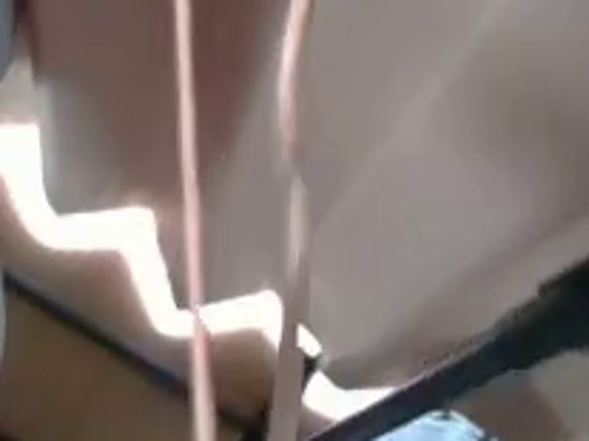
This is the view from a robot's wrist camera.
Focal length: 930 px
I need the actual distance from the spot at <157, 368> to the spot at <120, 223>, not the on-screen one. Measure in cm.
I'd say 18.0 cm.
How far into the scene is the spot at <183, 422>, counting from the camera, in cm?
Approximately 107.4 cm.
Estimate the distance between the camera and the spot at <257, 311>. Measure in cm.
It's 112.3 cm away.
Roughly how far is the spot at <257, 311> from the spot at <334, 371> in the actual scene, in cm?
Just about 11.6 cm.
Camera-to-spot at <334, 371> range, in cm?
About 111.0 cm.
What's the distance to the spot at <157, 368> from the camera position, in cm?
108.3 cm, roughly.
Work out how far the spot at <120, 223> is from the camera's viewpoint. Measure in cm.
The depth is 111.5 cm.
